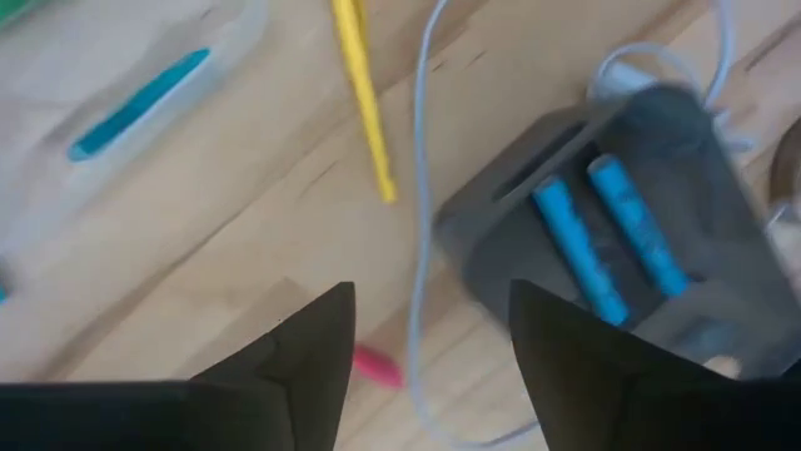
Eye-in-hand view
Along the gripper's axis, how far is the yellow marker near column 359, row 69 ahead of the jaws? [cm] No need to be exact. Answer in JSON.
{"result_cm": 15}

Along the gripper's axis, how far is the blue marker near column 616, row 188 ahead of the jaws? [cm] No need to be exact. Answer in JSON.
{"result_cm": 15}

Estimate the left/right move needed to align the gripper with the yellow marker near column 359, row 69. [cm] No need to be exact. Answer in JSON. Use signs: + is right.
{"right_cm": -3}

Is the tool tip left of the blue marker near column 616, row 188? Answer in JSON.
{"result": true}

